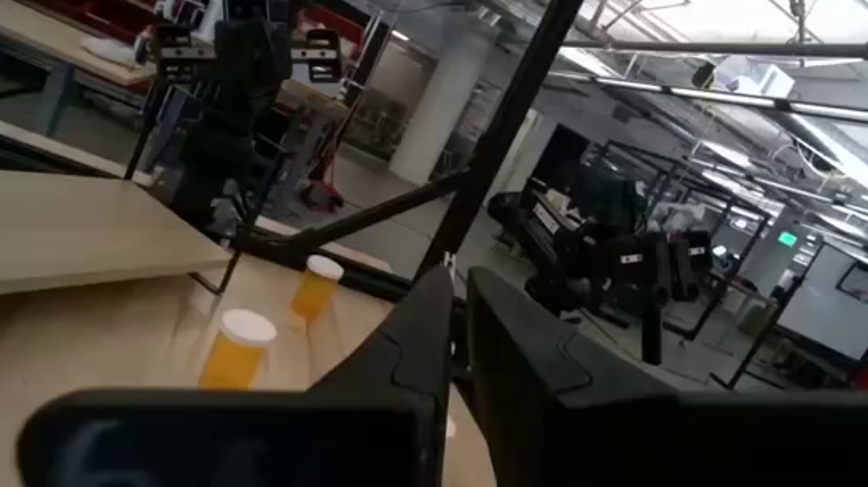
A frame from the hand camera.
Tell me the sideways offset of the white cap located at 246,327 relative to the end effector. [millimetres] Close to 149 millimetres left.
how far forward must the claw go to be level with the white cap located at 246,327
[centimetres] That'd be 26.0 centimetres.
